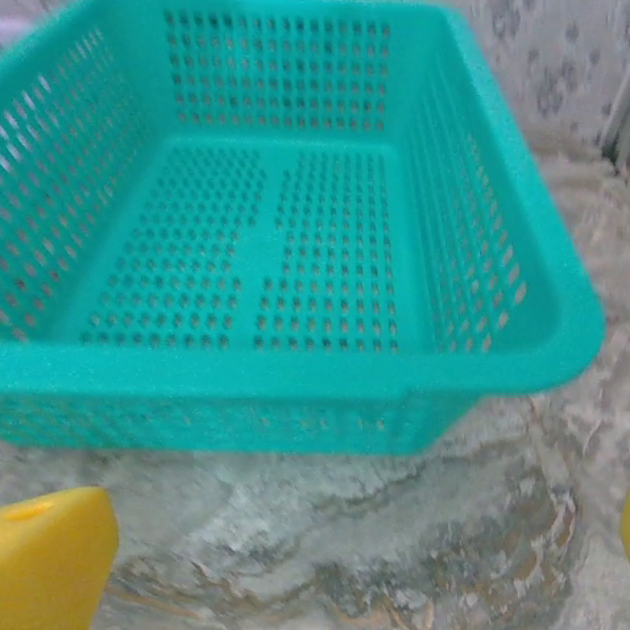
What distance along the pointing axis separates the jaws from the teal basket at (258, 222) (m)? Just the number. 0.267
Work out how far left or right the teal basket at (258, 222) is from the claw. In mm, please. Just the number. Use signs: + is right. -70
